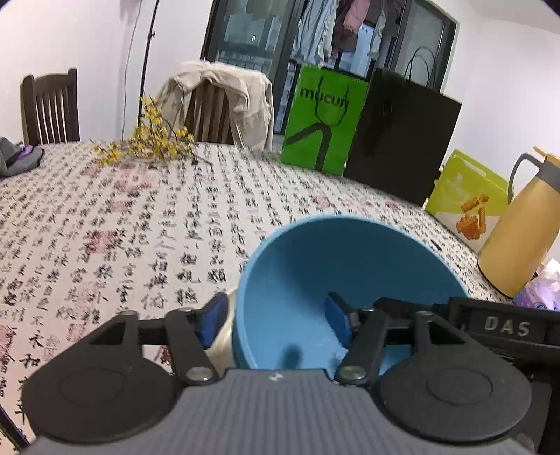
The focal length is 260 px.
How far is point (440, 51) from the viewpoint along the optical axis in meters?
1.94

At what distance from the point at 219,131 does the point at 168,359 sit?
127.6cm

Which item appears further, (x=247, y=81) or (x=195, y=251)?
(x=247, y=81)

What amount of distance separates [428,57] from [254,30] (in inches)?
74.19

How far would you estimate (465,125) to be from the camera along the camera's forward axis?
2236 mm

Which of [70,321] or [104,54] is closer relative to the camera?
[70,321]

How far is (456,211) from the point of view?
23.00 inches

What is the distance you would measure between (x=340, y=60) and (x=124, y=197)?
4090 mm

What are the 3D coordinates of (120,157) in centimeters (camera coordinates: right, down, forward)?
(-38.0, -18.2, 53.4)

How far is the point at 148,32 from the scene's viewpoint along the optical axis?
3.876 feet

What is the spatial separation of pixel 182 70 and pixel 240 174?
2.949ft

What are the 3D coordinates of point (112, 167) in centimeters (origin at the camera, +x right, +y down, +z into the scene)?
(-36.6, -14.6, 48.3)

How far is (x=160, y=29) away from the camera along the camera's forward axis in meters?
1.22

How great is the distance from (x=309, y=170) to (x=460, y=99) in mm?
2865

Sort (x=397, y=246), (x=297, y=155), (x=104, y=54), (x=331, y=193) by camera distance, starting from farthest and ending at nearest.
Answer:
(x=104, y=54) > (x=297, y=155) > (x=331, y=193) > (x=397, y=246)

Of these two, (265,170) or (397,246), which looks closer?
(397,246)

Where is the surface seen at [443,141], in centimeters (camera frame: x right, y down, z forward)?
(45.6, -25.1, 58.2)

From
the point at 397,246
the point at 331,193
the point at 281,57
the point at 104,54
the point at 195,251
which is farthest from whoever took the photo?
the point at 281,57

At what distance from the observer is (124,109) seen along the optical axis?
1.50 metres

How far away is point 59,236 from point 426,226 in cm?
75.0

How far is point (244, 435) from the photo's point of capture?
4.1 centimetres

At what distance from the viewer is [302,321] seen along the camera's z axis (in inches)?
7.16

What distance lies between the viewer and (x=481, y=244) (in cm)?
51.7
